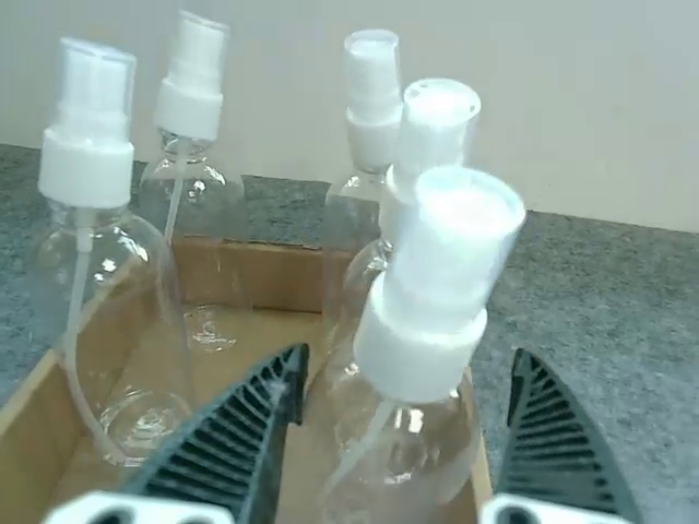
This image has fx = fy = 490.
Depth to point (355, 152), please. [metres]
0.181m
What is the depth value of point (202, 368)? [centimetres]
22.9cm
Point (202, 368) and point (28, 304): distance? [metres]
0.108m
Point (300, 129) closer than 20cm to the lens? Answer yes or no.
No
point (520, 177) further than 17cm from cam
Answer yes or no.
Yes
